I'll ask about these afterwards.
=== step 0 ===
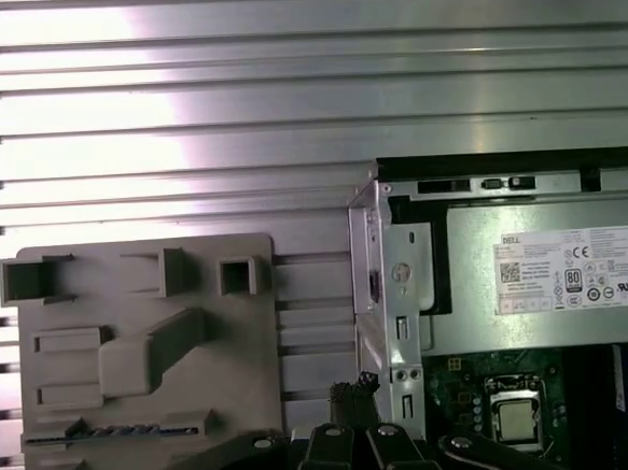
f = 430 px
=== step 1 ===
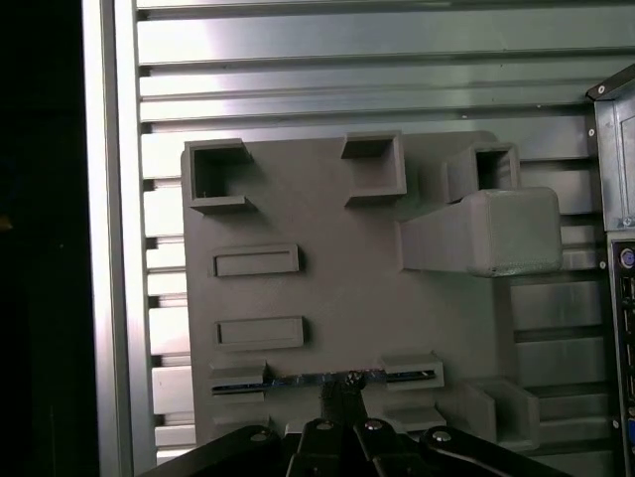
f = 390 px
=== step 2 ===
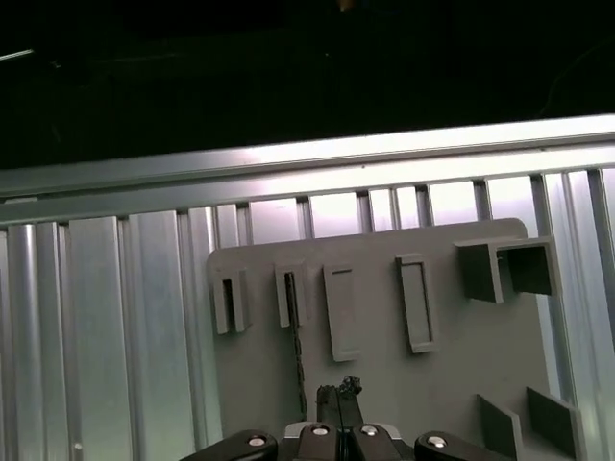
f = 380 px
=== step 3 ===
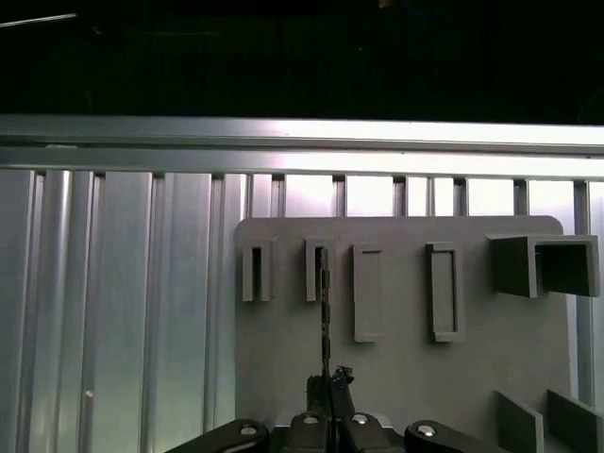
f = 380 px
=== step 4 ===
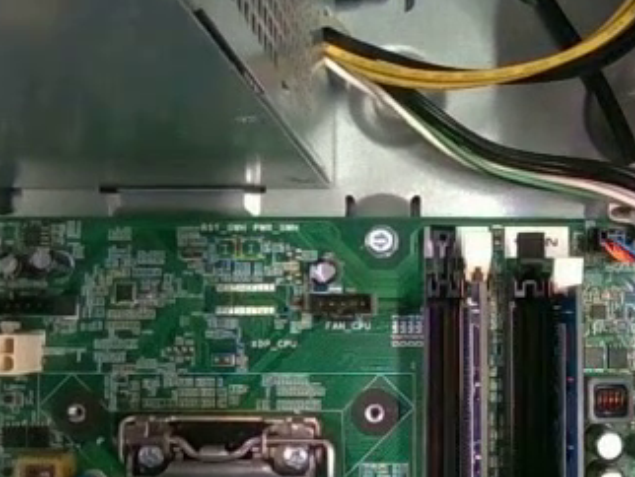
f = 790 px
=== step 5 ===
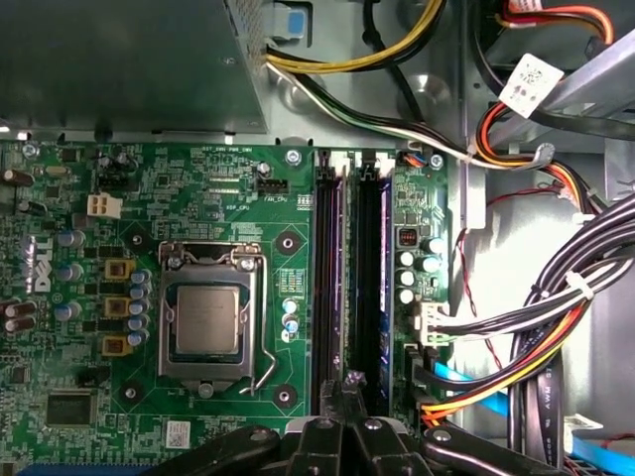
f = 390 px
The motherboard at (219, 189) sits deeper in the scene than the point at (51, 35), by 79 millimeters.
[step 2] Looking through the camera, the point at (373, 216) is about 249 millimeters away.
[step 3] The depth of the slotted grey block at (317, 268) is 222 millimeters.
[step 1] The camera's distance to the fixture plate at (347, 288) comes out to 261 millimeters.
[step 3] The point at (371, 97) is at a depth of 926 millimeters.
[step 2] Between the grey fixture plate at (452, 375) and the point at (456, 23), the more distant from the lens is the point at (456, 23).
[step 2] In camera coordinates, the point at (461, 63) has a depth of 986 millimeters.
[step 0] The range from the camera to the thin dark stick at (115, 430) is 355 millimeters.
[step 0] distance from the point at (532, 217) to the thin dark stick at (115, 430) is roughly 355 millimeters
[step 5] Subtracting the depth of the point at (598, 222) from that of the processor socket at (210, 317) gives 42 millimeters.
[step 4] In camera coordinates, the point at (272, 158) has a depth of 173 millimeters.
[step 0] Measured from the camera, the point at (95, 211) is 375 millimeters away.
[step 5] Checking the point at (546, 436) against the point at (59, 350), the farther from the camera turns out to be the point at (59, 350).
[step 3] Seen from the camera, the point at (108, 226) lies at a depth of 241 millimeters.
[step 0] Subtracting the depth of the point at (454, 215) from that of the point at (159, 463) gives 142 millimeters.
